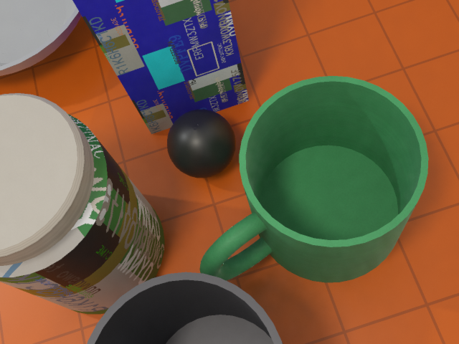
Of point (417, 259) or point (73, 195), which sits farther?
point (417, 259)

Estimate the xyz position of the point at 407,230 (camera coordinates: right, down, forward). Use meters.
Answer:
(0.098, 0.032, 0.317)

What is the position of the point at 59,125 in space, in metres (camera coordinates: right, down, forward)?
(-0.067, -0.018, 0.224)

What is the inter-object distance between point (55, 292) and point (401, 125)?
176 mm

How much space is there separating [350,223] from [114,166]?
139mm

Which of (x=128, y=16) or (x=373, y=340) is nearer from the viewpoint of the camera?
(x=128, y=16)

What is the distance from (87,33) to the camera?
0.397 metres

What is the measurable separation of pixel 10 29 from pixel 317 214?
0.823 feet

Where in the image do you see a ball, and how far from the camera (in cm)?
(201, 143), 31.1 cm

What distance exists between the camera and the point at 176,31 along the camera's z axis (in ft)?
0.914

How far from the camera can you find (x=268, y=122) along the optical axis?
0.930 feet

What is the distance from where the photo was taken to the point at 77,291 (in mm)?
263

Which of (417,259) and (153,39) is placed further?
(417,259)

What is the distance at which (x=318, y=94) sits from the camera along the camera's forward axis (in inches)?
11.14

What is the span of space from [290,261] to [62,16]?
0.240 meters

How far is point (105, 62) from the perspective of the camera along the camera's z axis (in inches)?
15.20

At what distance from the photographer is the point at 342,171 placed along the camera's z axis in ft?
1.084

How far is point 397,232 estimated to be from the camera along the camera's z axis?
26.1 cm
